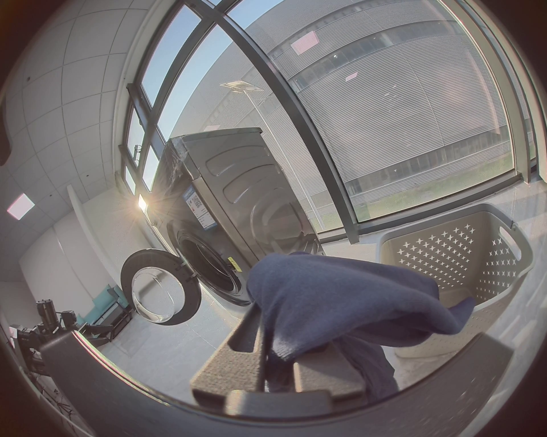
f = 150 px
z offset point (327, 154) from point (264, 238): 16.6 inches
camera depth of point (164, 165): 12.3 inches
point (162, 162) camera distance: 12.4 inches
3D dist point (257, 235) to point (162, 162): 12.8 inches
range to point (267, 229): 17.4 inches
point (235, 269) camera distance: 16.6 inches
